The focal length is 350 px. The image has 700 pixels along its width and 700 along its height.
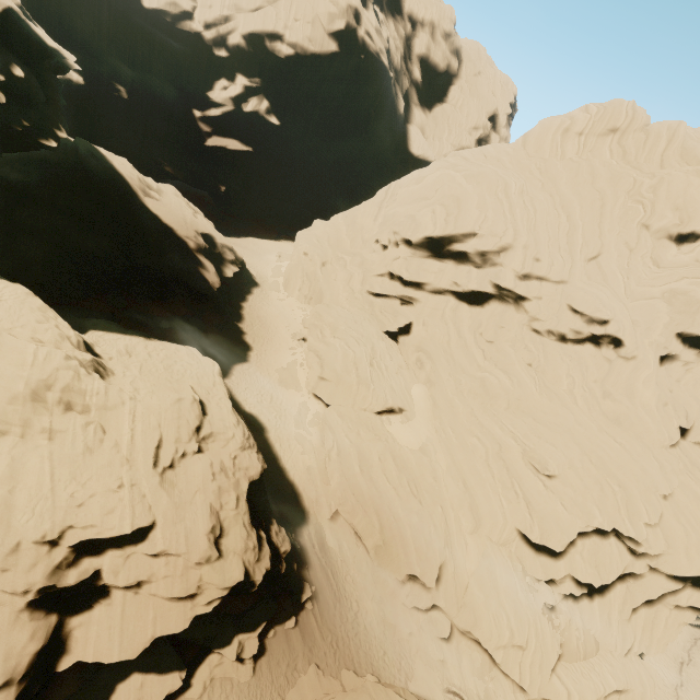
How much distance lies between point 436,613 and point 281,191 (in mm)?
64688

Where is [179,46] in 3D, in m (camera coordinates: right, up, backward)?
(-24.95, 44.52, -51.34)

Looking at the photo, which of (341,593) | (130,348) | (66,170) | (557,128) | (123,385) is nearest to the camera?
(123,385)

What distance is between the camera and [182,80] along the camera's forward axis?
5194 cm

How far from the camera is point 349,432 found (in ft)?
92.7

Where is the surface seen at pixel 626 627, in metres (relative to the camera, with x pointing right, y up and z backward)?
(21.63, -21.71, -27.41)

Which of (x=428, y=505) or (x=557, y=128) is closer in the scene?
(x=428, y=505)

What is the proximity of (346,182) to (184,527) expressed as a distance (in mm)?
71318

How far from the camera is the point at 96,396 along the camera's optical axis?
50.2 ft

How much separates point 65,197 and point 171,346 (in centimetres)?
1611

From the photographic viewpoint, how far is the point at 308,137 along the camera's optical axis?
203 feet

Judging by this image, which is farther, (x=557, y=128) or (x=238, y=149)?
(x=238, y=149)

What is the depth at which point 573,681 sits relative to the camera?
82.1 ft

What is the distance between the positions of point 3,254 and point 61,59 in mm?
13652

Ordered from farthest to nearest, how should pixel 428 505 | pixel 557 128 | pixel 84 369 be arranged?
pixel 557 128
pixel 428 505
pixel 84 369

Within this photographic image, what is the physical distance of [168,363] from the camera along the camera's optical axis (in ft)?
68.9

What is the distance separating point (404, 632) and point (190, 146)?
211 feet

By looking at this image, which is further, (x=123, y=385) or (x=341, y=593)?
(x=341, y=593)

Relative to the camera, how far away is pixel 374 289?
39.0 m

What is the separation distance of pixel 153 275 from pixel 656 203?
151ft

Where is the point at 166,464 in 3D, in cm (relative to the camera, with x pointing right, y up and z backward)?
(-833, -519, -1591)

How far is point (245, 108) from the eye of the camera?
179 ft

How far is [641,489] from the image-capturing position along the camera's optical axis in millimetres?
26594
